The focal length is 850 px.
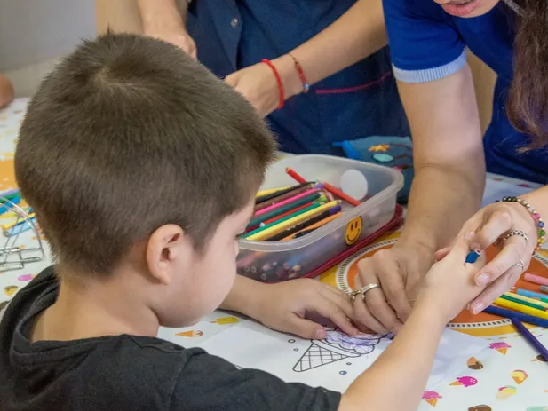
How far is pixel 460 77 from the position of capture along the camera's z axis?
3.87 ft

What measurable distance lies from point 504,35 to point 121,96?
0.63 meters

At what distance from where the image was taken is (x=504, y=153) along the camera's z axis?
4.49 feet

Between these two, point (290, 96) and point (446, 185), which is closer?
point (446, 185)

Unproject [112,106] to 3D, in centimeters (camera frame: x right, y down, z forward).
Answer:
(-13, -8, 69)

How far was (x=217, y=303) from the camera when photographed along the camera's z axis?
78 cm

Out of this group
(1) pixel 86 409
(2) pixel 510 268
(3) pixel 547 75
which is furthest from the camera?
(3) pixel 547 75

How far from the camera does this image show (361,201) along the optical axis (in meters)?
1.18

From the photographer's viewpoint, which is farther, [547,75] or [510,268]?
[547,75]

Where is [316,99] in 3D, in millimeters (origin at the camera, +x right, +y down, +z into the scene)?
(74, -185, 1499)

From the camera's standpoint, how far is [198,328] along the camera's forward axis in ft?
3.04

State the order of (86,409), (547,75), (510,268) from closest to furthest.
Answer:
(86,409) < (510,268) < (547,75)

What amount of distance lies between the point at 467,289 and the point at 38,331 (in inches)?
16.7

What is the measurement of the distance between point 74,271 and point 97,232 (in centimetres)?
6

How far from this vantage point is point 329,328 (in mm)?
925

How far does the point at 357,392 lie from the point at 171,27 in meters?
0.85

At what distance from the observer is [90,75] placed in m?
0.72

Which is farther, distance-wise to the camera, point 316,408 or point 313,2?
point 313,2

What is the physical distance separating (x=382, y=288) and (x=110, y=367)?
359 mm

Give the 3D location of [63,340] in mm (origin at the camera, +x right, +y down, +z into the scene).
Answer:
(-184, 118, 735)

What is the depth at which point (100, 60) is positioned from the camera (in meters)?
0.74

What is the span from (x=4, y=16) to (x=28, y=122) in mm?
2881

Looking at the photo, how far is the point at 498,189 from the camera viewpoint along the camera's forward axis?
4.21 feet
